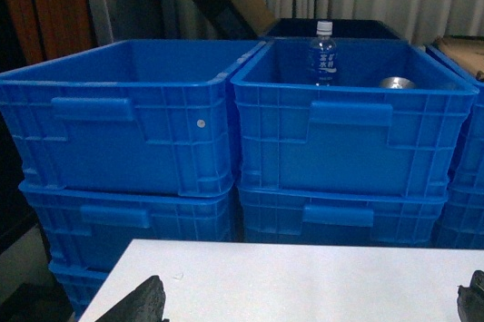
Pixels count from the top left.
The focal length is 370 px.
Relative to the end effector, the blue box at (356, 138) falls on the right.
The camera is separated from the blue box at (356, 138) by forty-nine centimetres.
